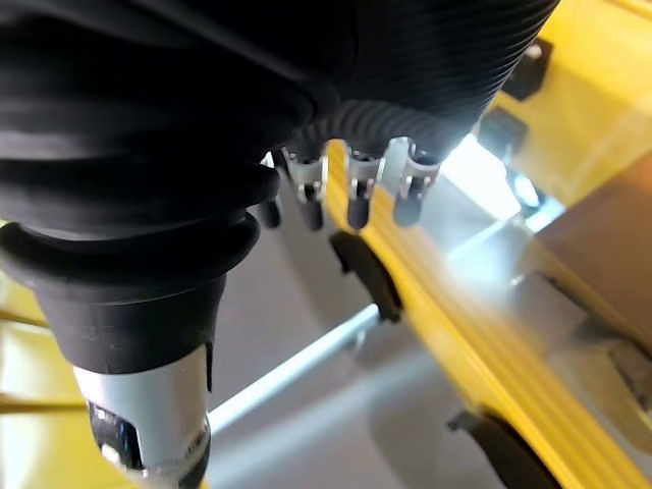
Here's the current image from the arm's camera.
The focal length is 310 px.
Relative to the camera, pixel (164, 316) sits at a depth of 67mm.
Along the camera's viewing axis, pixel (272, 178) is 70mm out.
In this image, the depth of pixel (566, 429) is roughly 283mm.
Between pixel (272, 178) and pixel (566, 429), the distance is 367mm.
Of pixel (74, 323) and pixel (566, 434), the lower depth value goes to pixel (74, 323).
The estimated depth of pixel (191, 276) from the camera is 62mm.
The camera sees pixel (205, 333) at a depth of 81mm.
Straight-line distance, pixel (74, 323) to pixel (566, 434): 383mm.
